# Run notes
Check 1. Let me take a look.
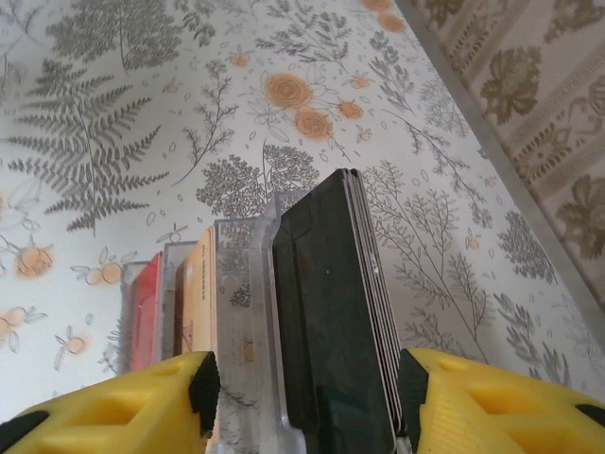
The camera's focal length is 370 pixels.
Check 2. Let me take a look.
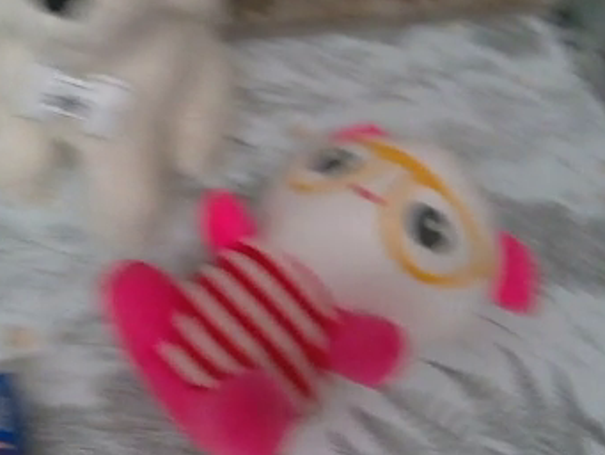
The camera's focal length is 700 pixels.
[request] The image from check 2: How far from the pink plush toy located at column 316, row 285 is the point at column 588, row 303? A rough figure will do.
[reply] 176 mm
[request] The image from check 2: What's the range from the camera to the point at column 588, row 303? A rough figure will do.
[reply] 399 mm
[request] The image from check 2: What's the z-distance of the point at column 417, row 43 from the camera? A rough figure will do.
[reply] 538 mm
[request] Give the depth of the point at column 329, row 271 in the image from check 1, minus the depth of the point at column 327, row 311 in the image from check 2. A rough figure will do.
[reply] -182 mm
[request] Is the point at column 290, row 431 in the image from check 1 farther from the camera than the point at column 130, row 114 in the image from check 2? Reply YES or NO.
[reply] NO
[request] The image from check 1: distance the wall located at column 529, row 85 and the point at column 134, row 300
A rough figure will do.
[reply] 346 mm
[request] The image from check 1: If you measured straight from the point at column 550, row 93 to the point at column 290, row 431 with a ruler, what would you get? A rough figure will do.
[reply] 320 mm
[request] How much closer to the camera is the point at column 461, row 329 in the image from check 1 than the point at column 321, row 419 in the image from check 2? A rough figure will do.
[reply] 104 mm
